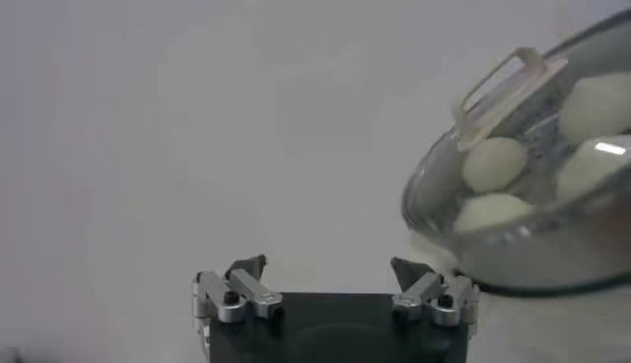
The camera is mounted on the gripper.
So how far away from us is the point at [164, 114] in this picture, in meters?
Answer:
0.523
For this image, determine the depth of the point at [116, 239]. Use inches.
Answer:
20.6
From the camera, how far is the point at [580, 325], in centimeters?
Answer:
24.9
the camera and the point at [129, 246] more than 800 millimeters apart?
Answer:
nope
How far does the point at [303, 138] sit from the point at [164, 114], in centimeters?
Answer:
22.9
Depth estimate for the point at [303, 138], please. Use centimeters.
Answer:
55.0
